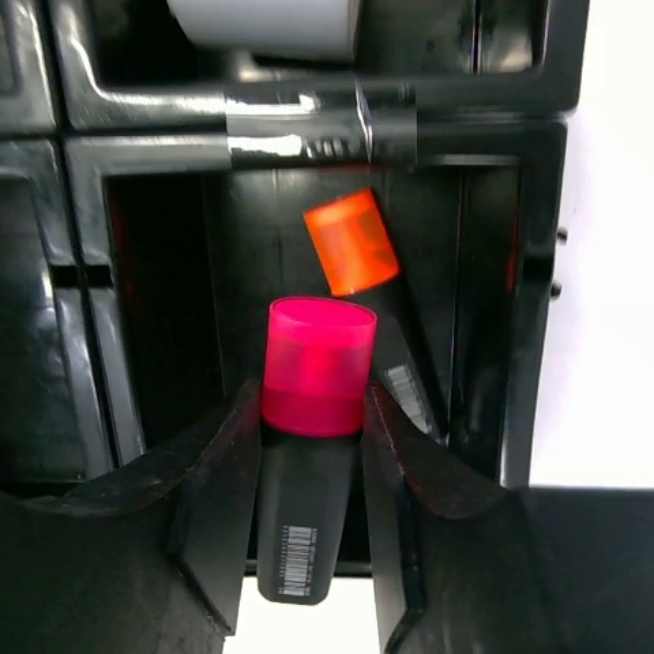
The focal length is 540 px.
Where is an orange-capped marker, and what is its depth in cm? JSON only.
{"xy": [354, 243], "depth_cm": 19.1}
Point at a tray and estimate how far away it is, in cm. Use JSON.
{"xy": [90, 123], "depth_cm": 12.6}
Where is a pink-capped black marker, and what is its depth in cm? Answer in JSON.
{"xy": [318, 368], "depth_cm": 13.4}
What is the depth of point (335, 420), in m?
0.139
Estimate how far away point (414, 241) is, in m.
0.206
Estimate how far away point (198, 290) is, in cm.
20.3
